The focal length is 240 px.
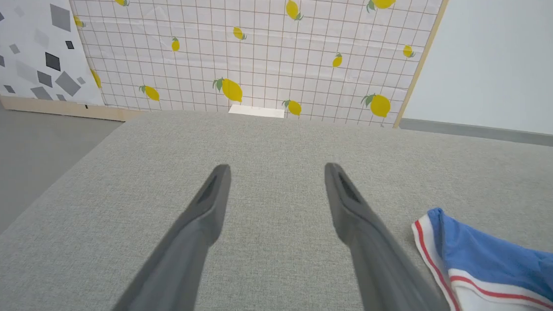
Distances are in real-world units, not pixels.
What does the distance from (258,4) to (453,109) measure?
0.895m

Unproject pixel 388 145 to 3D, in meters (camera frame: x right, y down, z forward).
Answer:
(0.175, -0.015, 0.386)

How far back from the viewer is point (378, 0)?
687mm

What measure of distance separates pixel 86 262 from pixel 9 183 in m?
0.818

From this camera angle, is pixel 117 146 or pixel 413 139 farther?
pixel 413 139

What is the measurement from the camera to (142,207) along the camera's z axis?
25.8 centimetres

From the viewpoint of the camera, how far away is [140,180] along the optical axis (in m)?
0.291

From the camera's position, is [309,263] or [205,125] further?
[205,125]

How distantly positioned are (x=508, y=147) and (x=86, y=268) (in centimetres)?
63.2

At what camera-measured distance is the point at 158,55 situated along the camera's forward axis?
807mm

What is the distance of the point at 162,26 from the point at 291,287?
0.848 meters

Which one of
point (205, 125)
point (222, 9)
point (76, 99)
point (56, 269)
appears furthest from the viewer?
point (76, 99)

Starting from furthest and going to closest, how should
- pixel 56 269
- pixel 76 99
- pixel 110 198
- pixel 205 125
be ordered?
pixel 76 99
pixel 205 125
pixel 110 198
pixel 56 269

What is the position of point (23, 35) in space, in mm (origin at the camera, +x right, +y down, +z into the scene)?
(-882, -420, 764)

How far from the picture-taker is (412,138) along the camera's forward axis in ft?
1.359

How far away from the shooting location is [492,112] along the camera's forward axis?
102.3 centimetres

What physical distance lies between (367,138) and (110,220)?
373 millimetres

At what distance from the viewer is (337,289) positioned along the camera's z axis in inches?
8.04

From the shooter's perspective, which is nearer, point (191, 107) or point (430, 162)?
point (430, 162)

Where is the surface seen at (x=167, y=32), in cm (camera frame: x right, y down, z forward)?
(-35.5, -39.9, 76.1)

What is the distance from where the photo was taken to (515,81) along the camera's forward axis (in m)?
0.941

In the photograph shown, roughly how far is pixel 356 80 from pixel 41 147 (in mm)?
1145

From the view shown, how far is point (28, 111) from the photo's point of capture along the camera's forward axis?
959 millimetres
